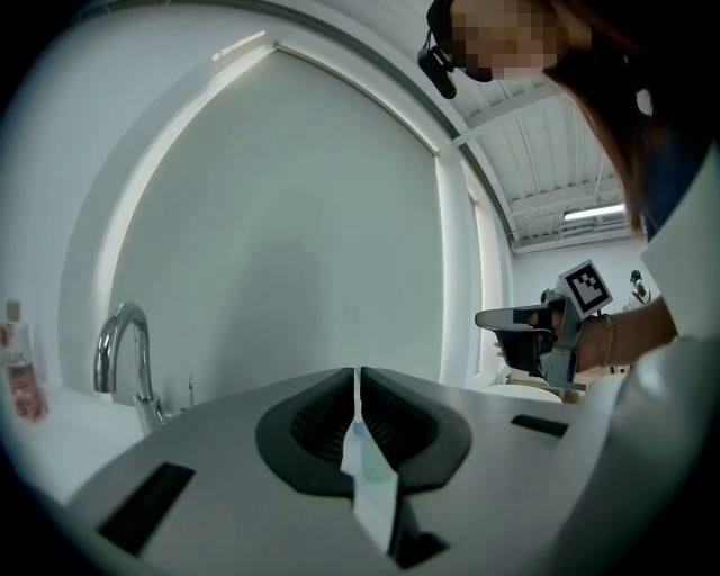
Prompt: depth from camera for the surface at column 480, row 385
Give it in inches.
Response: 54.3in

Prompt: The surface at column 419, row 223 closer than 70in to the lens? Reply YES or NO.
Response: YES

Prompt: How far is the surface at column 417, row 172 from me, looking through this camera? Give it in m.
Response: 1.107m

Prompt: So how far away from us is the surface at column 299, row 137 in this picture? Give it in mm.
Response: 566mm

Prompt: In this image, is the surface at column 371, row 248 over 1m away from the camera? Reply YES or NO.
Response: NO

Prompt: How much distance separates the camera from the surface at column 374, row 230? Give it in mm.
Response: 771mm

